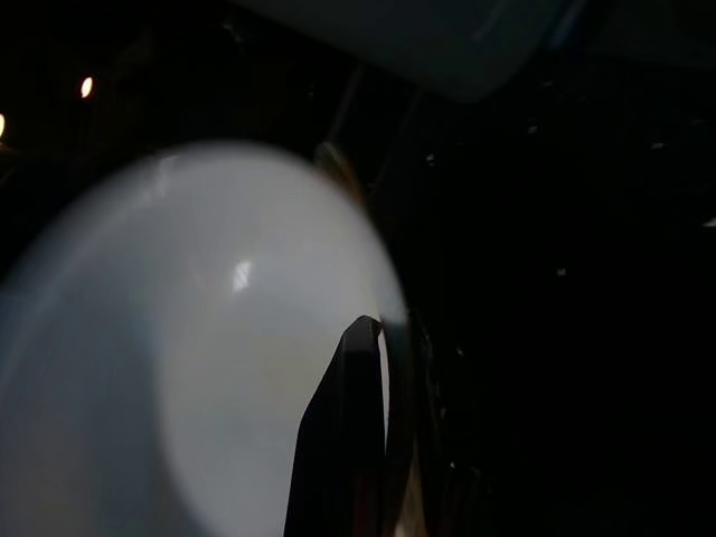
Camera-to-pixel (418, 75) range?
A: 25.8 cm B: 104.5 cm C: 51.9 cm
A
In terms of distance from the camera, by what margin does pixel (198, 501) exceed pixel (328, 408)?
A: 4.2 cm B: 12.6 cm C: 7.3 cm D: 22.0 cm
C
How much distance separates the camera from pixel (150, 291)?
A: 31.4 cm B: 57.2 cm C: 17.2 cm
C
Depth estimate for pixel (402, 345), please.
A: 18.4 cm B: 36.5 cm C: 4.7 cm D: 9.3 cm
D
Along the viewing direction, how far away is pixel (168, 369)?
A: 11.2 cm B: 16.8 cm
B
